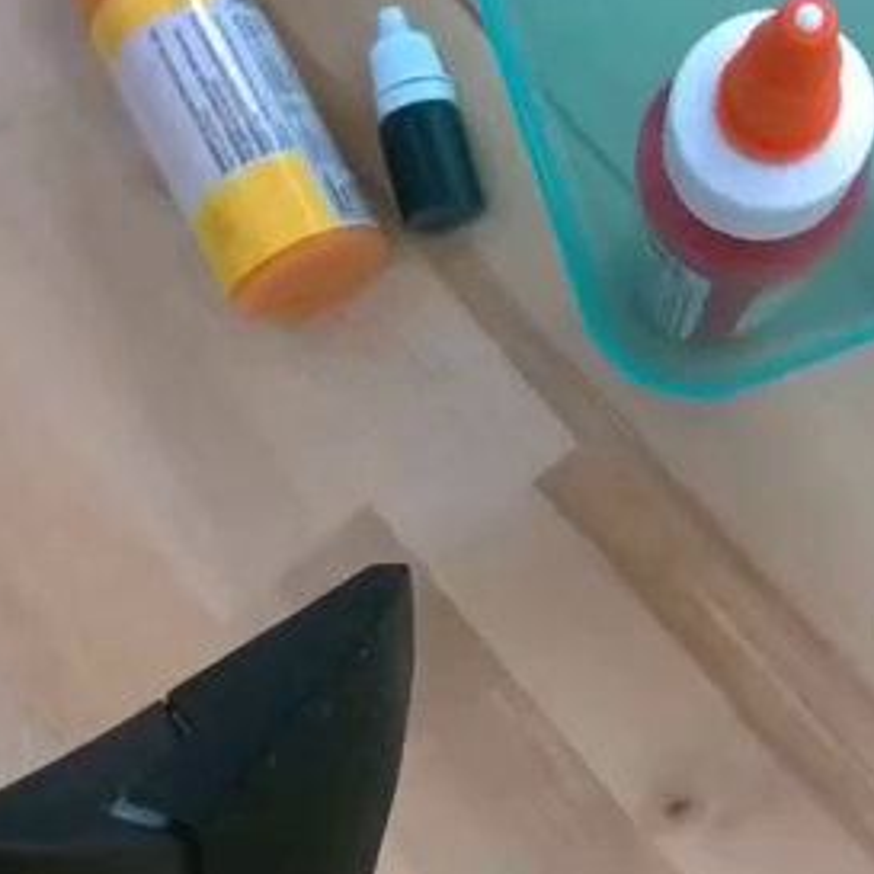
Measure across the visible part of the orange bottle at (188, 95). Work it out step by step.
Physical size ≈ 3.3 cm
Endpoints: (134, 124), (279, 49)
Apparent size = √((279 - 134)² + (124 - 49)²) = 163 px
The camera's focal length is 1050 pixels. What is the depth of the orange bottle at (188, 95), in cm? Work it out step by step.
Distance from the camera = focal length × physical size / apparent size = 1050 × 3.3 / 163 = 21.3 cm
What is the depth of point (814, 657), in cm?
22.4
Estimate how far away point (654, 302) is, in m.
0.219
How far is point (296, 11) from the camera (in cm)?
23.8
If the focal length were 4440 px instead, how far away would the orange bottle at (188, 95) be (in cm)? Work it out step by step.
Distance from the camera = focal length × physical size / apparent size = 4440 × 3.3 / 163 = 89.9 cm
